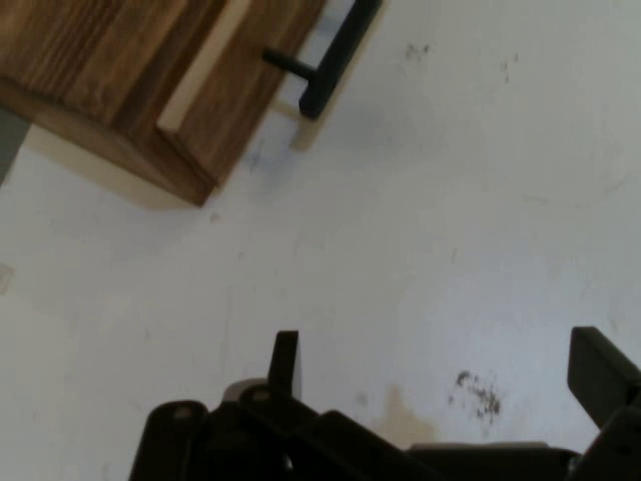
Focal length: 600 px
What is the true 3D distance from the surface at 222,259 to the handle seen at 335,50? Approx. 179 mm
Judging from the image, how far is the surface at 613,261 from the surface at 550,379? Approx. 97 mm
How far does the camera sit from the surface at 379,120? Approx. 486 mm
